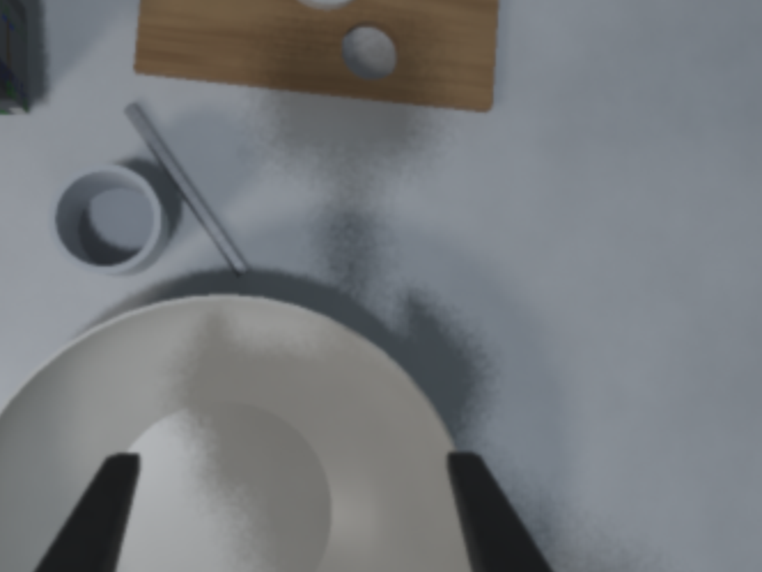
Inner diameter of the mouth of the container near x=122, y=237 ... 3 centimetres
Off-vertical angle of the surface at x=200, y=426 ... 90°
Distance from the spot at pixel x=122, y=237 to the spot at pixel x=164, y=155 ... 4 centimetres
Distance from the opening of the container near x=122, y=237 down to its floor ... 4 centimetres
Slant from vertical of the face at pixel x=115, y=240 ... 90°
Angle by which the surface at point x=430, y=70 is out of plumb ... 90°
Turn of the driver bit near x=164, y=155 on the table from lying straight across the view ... 55°
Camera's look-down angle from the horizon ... 78°
